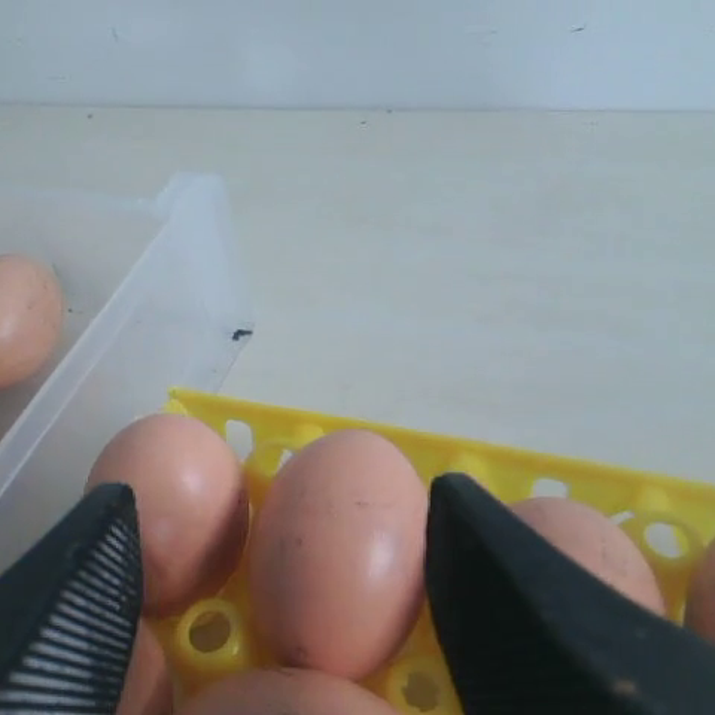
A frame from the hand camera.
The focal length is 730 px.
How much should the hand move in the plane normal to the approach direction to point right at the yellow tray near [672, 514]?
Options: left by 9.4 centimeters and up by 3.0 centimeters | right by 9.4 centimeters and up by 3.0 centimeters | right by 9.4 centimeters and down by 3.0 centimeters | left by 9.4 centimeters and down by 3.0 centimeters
right by 9.4 centimeters and down by 3.0 centimeters

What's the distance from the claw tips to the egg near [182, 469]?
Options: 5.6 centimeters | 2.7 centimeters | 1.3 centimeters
5.6 centimeters

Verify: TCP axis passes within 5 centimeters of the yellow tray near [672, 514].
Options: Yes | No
No

